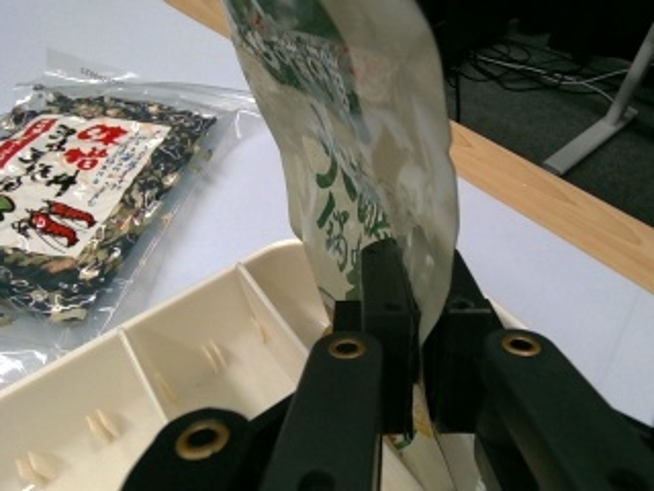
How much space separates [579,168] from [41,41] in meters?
1.352

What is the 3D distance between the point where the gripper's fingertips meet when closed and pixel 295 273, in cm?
10.1

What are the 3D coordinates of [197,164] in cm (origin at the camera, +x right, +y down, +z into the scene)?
(-8.3, -5.3, 29.8)

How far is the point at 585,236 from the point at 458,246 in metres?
0.095

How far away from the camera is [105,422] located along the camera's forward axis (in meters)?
0.188

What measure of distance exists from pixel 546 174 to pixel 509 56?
1703 mm

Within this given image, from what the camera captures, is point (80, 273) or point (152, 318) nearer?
point (152, 318)

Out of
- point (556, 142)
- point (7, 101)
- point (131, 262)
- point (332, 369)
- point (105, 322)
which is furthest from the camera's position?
point (556, 142)

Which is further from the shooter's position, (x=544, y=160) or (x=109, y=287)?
(x=544, y=160)

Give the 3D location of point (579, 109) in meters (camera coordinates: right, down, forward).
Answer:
(0.908, -0.490, 1.514)

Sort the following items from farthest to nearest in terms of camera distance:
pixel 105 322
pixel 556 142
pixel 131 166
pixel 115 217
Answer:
pixel 556 142 > pixel 131 166 > pixel 115 217 > pixel 105 322

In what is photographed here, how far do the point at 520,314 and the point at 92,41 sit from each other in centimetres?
44.6

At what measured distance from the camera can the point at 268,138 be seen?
1.097 feet

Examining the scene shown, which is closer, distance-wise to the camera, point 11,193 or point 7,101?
point 11,193

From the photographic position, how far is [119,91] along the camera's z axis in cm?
35.7

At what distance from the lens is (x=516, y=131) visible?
144.3 centimetres

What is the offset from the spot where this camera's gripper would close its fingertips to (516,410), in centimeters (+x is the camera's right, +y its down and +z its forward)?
(0.6, 1.5, -5.4)

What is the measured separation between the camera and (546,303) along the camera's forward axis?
0.233 metres

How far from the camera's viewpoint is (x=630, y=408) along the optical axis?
194 millimetres

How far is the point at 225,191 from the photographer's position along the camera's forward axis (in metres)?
0.297

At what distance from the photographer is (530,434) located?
0.052 m

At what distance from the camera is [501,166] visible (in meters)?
0.333

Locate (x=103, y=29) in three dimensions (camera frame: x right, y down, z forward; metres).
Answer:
(-0.218, -0.211, 0.454)

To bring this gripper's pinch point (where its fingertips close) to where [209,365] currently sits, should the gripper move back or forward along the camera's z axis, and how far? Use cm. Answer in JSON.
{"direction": "forward", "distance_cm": 9.7}

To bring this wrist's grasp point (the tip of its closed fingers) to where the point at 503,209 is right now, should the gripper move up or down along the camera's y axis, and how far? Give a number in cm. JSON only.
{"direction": "up", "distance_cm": 3.0}

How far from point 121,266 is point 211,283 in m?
0.086

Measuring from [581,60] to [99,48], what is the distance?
73.64 inches
